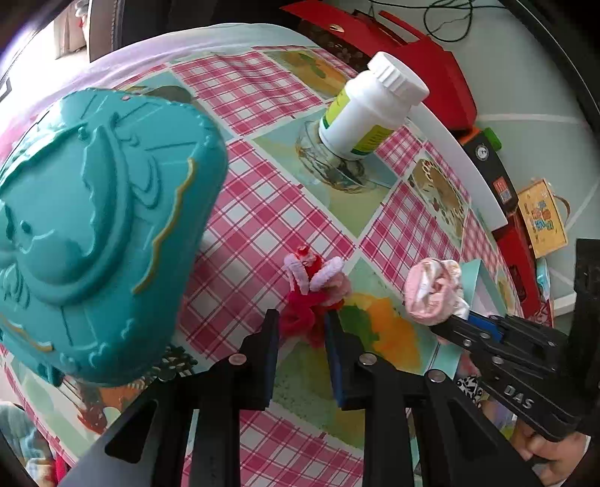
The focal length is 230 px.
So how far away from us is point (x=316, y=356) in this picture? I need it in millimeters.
131 mm, roughly.
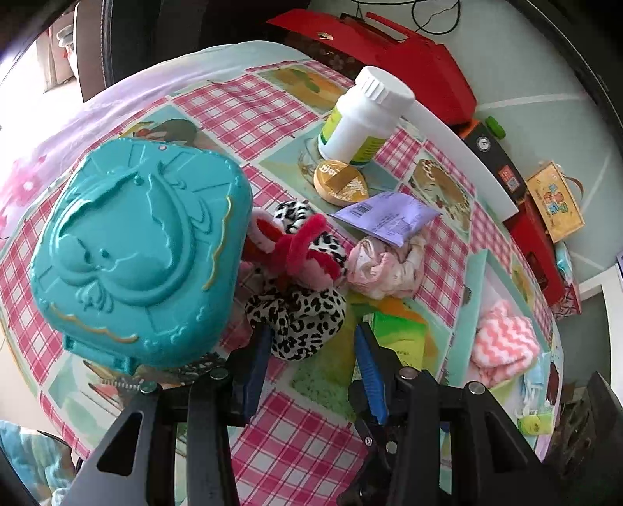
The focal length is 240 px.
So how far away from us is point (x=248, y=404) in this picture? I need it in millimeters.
65 mm, roughly.
